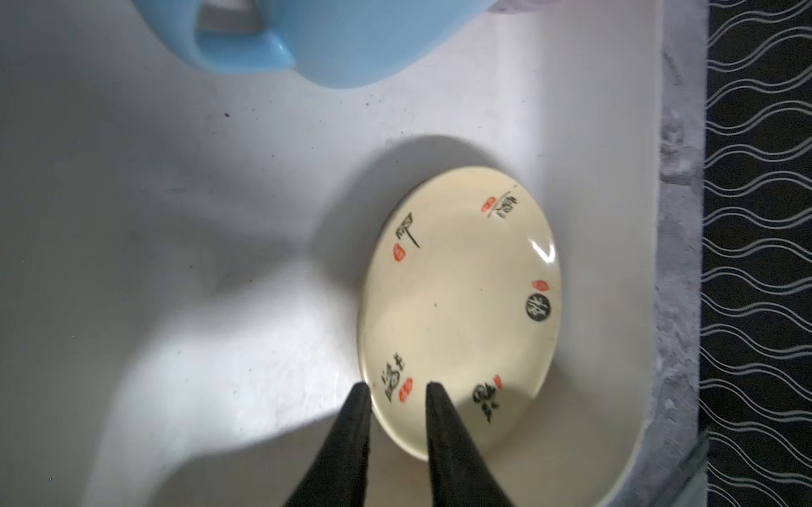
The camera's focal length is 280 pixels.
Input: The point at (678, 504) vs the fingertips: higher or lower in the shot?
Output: In the shot, the point at (678, 504) appears lower than the fingertips.
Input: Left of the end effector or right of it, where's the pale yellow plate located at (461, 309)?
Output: I'd say right.
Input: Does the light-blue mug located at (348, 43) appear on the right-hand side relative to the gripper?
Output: no
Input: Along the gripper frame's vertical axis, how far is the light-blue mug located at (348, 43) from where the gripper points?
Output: Go 9.9 centimetres up.
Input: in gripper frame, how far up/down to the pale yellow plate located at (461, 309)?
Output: The gripper should go 2.8 centimetres down.
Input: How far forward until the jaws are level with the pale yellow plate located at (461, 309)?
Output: That'd be 7.7 centimetres.
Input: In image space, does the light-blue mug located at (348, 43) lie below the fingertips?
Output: No.
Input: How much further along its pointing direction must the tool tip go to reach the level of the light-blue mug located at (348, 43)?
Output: Close to 5.1 centimetres.
